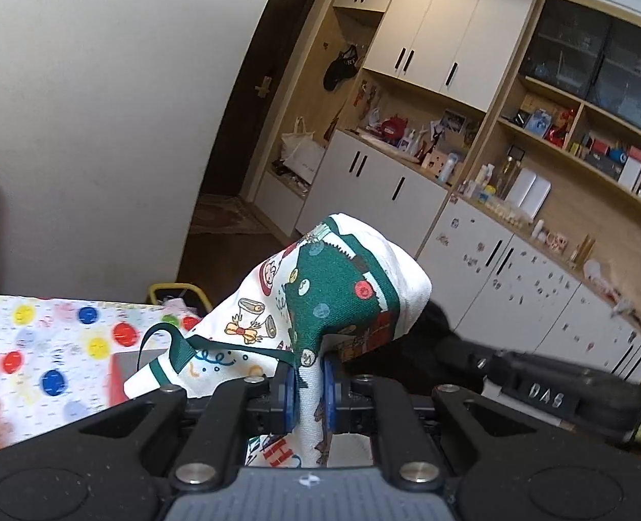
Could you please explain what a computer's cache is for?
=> A cache keeps frequently used data close at hand so that it can be accessed more quickly.
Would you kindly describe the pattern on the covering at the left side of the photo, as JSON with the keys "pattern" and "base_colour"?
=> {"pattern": "multicoloured dots", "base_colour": "white"}
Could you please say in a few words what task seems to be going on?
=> Picking up a printed cloth item
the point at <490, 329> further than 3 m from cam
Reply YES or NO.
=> NO
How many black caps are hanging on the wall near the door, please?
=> There is one black cap hanging there.
